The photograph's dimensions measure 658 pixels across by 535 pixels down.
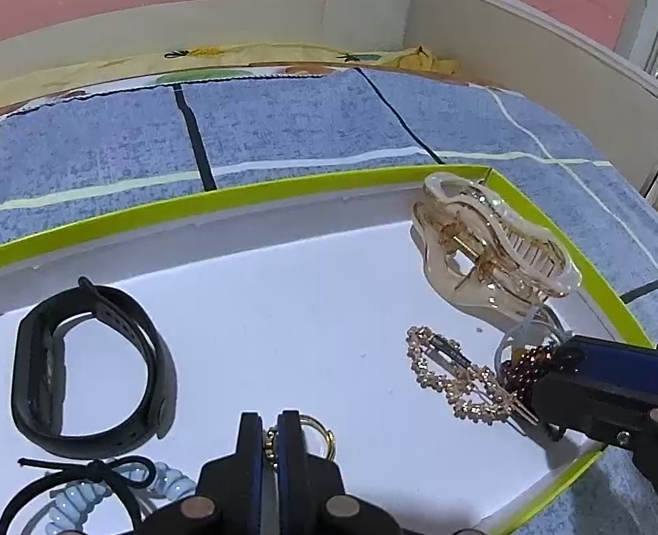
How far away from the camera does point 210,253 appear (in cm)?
17.5

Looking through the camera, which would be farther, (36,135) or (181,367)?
(36,135)

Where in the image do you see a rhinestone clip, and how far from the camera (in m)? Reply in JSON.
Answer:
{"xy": [456, 383], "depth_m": 0.150}

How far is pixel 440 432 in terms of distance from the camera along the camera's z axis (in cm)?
13.9

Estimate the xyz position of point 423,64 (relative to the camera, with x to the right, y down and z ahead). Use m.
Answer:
(0.291, -0.595, 1.103)

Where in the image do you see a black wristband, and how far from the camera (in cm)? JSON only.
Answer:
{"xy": [89, 372], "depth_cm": 12.8}

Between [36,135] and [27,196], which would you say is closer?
[27,196]

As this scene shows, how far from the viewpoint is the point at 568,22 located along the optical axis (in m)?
0.778

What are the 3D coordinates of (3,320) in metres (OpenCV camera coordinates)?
(-0.135, 0.019, 0.134)

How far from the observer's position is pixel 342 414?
5.39 inches

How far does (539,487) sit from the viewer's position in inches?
4.89

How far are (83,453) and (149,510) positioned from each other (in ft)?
0.089

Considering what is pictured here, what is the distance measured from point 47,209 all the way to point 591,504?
29.4 cm

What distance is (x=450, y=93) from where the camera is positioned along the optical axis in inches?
15.33

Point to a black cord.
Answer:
(98, 472)

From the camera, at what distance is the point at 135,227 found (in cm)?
15.2

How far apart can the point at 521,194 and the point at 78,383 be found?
0.231 meters

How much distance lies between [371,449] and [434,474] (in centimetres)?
2.4

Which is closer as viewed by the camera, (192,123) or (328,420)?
(328,420)

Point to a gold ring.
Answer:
[315, 439]

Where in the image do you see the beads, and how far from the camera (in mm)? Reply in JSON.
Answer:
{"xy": [524, 369], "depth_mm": 147}

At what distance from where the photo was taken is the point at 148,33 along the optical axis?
40.18 inches
